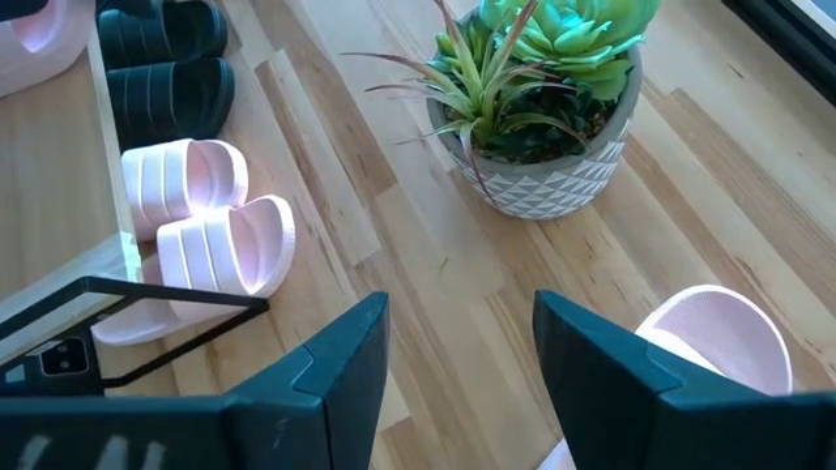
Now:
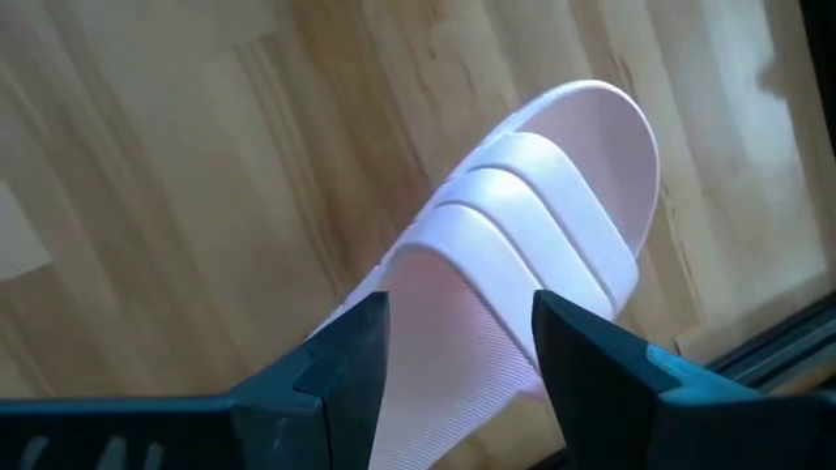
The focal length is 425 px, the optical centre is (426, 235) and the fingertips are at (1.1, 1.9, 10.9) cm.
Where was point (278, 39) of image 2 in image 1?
[507, 290]
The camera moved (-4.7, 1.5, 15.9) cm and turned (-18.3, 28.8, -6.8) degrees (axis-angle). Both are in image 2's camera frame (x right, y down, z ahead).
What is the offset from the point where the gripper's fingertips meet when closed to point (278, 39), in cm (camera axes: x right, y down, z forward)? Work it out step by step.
In image 1: (507, 290)
Lens distortion: small
Corrected for the turn = (507, 290) rotated by (18.3, -28.8, 6.8) degrees = (287, 146)
Shift in y = 146 − 39 = 107 px
Pixels from centre = 146 − 235 = -89 px
Depth = (focal length × move down − pixels from centre × move ahead) ÷ shift = (425 × 1.5 − (-89) × 15.9) ÷ 107 = (637.5 − (-1415.1)) ÷ 107 = 2052.6 ÷ 107 = 19.2 cm
Right of the camera = (x − centre x) × depth ÷ focal length = (278 − 426) × 19.2 ÷ 425 = -6.7 cm
Down from the camera = (y − centre y) × depth ÷ focal length = (39 − 235) × 19.2 ÷ 425 = -8.9 cm
From the fingertips = (right, down, depth) − fingertips = (-6.7, -8.9, 19.2) − (1.1, 1.9, 10.9) = (-7.8, -10.8, 8.3) cm
Between the fingers? no
